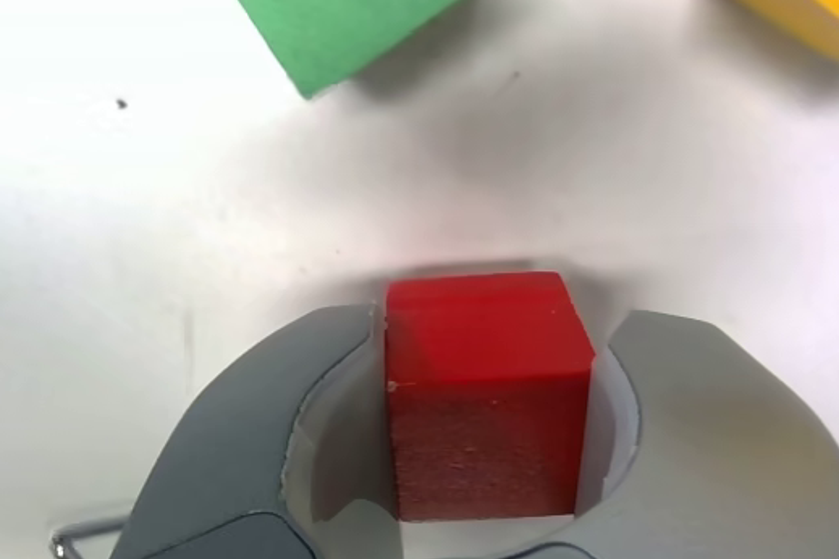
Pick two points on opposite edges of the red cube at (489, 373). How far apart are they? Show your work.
Real size ~ 5.5 cm
Endpoints: (486, 276), (494, 518)
Size in pixels = sqrt((494 - 486)**2 + (518 - 276)**2) = 242 px
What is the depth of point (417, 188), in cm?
15.5
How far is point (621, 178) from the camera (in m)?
0.155
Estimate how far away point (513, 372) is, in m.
0.114
